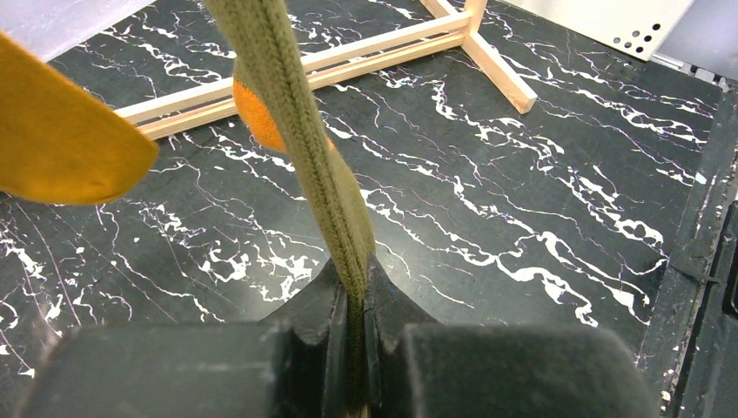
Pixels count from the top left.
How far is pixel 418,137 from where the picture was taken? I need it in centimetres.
~41.5 cm.
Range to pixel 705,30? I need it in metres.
~0.493 m.
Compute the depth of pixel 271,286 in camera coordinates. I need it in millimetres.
~326 mm.
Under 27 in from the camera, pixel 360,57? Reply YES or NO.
YES.
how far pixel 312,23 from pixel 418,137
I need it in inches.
~9.4 in.
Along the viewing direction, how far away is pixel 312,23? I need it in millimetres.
~513 mm.
